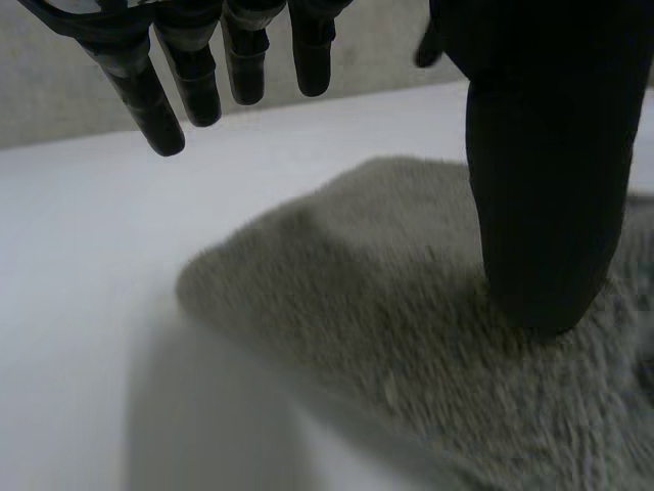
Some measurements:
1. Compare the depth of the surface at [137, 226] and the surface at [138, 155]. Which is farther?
The surface at [138, 155].
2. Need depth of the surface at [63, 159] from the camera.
Approximately 21.1 inches.
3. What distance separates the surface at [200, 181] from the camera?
Approximately 16.6 inches.
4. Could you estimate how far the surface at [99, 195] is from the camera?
Approximately 16.0 inches.
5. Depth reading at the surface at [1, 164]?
Approximately 21.3 inches.
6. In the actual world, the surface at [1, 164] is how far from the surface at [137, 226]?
Approximately 14.2 inches.
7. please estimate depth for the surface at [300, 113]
Approximately 26.7 inches.
